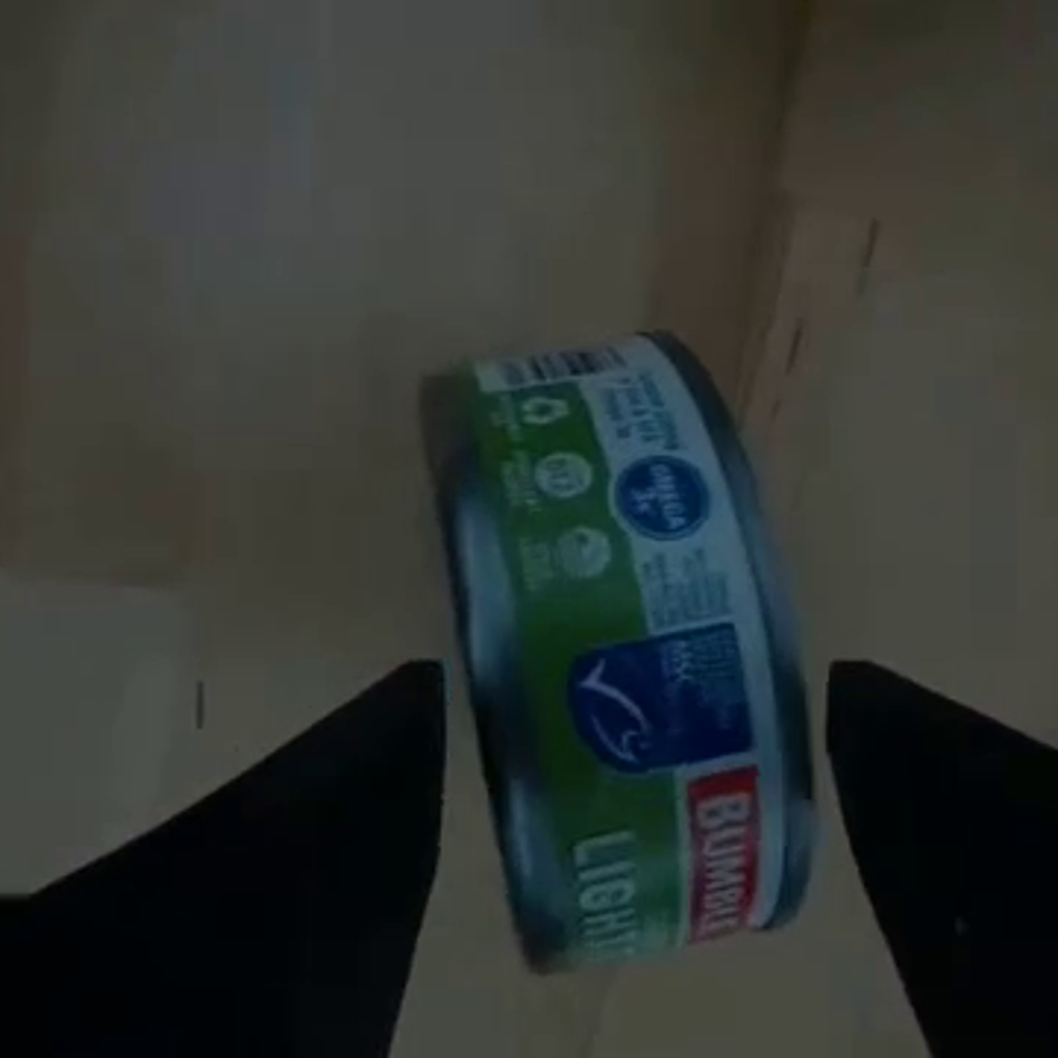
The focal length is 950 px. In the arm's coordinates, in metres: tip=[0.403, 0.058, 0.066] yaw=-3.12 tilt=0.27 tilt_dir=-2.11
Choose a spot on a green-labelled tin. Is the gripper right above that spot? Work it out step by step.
Green-labelled tin: pixel (621, 612)
Going straight down, the gripper lands at: (645, 697)
Offset right in the picture ≈ -0.006 m
Offset up in the picture ≈ 0.012 m
Picture right, in the arm's axes = (cos(yaw), sin(yaw)) = (cos(-3.12), sin(-3.12)) = (-1.000, -0.022)
Picture up, in the arm's axes = (-sin(yaw), cos(yaw)) = (0.022, -1.000)
Move = offset right × picture right + offset up × picture up = -0.006 × (-1.000, -0.022) + 0.012 × (0.022, -1.000) = (0.006, -0.012) m
New position = tip + move = (0.403, 0.058) + (0.006, -0.012) = (0.409, 0.046) m
Distance to move = √(0.006² + (-0.012)²) = 0.013 m
Lined up (within 0.02 m)? 0.013 < 0.02, so yes
